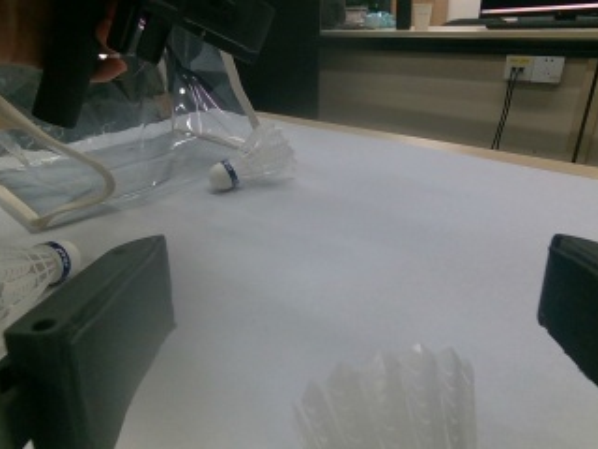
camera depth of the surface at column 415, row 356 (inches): 7.4
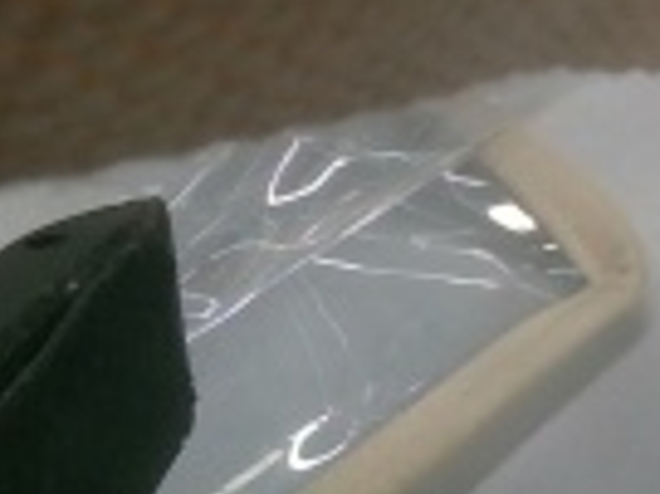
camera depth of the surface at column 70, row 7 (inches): 1.3
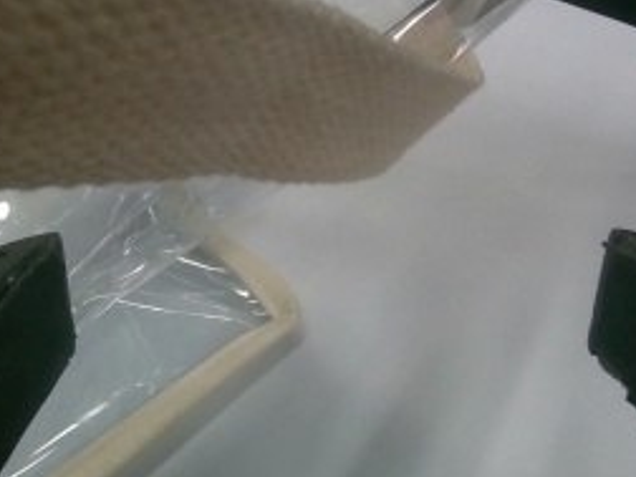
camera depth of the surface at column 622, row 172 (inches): 12.8
